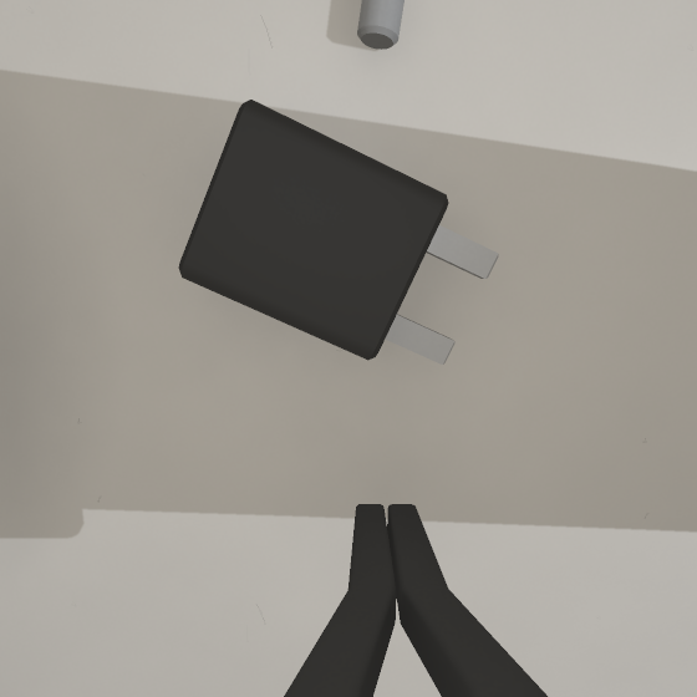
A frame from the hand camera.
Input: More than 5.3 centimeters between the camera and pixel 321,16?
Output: yes
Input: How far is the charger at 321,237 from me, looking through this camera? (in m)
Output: approx. 0.095 meters
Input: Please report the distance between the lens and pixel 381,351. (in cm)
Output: approx. 12.0 centimeters
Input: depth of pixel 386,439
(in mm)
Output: approx. 124 millimeters
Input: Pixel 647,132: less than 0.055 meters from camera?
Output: no
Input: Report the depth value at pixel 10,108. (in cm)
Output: approx. 10.8 centimeters
